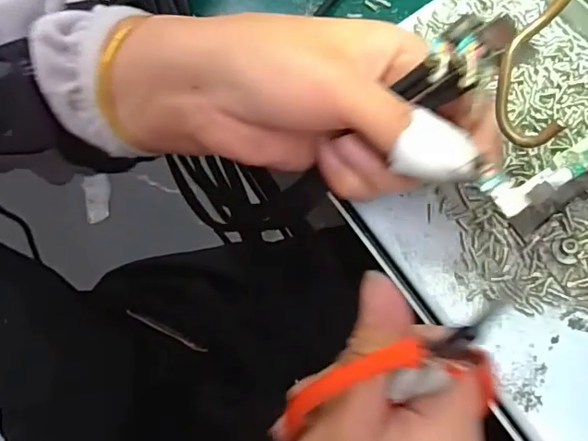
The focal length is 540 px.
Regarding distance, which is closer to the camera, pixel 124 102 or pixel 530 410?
pixel 530 410

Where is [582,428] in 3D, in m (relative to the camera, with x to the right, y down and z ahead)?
(0.107, 0.078, 0.187)

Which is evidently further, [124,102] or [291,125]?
[124,102]

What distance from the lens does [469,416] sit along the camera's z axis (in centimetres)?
16.2

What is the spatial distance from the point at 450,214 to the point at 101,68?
0.152 m

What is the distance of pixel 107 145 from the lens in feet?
0.806

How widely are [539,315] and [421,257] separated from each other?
5.3 centimetres

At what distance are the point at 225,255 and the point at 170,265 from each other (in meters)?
0.048

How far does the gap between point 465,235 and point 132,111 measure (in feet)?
0.472

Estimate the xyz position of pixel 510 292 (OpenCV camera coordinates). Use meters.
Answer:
(0.088, 0.029, 0.209)

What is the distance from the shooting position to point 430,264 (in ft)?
0.730

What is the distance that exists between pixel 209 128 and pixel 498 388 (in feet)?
0.487

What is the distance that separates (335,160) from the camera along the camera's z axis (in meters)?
0.209

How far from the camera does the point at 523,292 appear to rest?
0.207 m

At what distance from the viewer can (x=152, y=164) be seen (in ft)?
3.909

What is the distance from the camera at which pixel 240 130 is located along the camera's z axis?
20.8cm

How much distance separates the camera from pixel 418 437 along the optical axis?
0.160 m

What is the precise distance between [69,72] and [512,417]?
0.217 m

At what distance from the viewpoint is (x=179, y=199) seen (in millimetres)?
1210

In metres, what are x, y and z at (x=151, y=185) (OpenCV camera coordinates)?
(-0.286, -0.074, 1.210)
